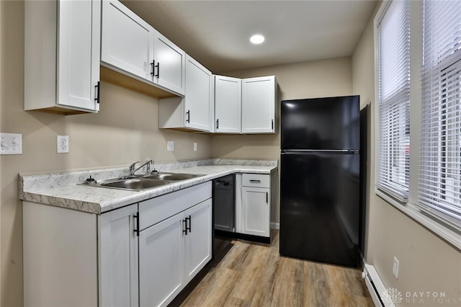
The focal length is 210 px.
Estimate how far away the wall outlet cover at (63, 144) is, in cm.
142.9
